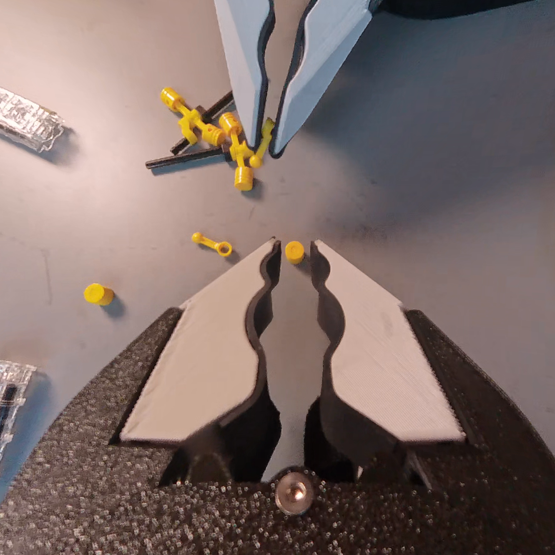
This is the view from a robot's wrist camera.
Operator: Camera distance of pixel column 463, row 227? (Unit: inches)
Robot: 7in
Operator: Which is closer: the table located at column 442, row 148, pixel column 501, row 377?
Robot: pixel column 501, row 377
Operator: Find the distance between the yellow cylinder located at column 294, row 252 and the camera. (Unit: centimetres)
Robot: 18cm
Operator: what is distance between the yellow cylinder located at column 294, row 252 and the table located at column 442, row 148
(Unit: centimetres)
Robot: 11cm
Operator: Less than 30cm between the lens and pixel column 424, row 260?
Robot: yep
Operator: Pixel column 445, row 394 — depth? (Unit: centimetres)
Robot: 7cm
